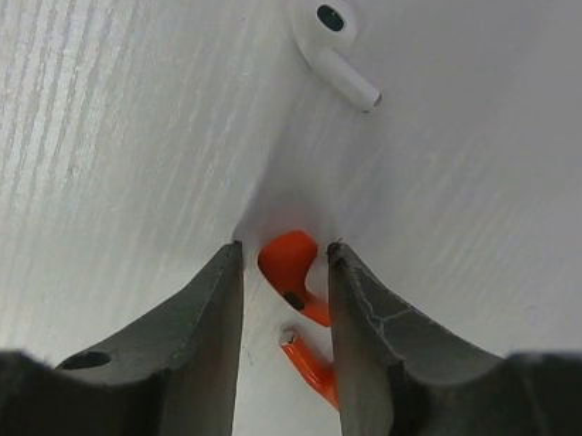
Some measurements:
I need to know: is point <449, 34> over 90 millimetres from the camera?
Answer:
yes
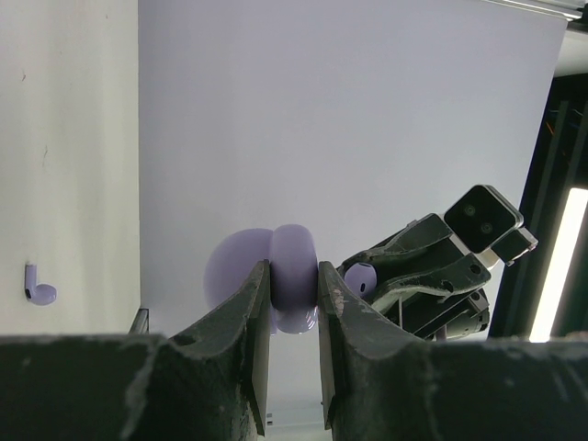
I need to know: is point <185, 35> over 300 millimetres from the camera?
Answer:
yes
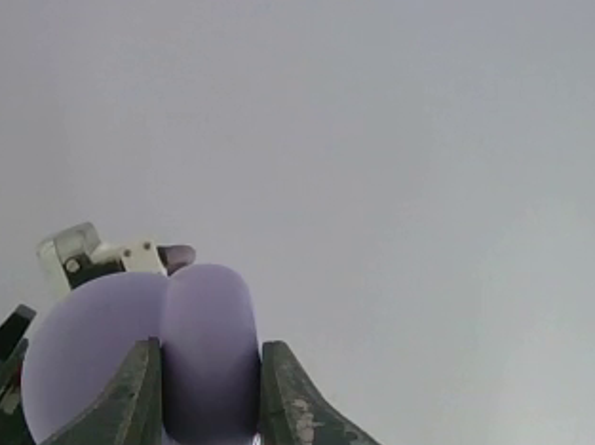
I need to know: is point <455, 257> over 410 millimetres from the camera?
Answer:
yes
